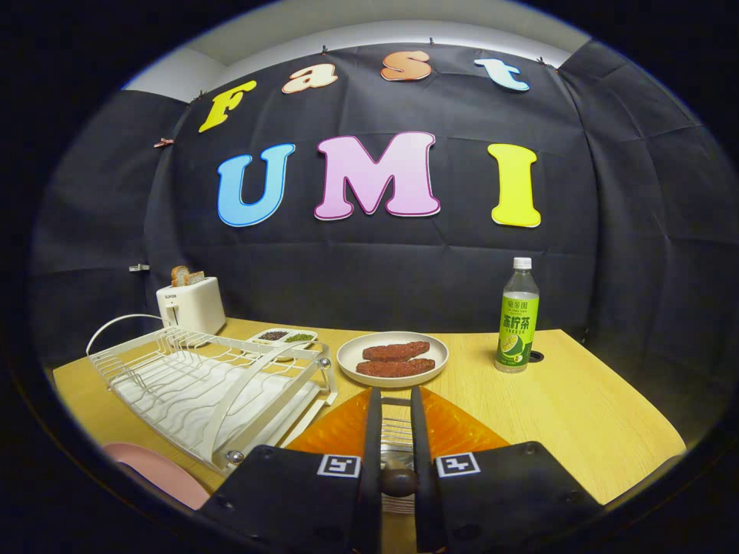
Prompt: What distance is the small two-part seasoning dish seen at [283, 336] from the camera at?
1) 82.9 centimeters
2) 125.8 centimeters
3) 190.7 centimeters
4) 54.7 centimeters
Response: 4)

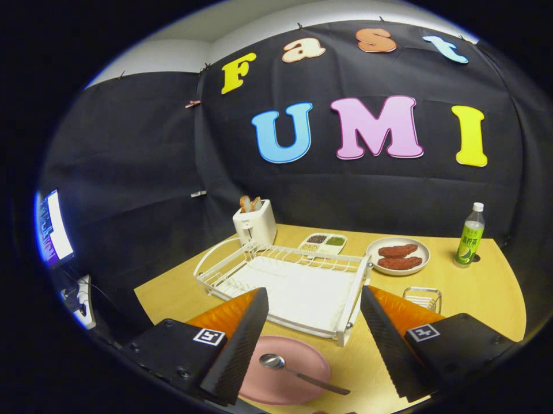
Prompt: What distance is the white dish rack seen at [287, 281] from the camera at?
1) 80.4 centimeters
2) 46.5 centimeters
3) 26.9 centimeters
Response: 2)

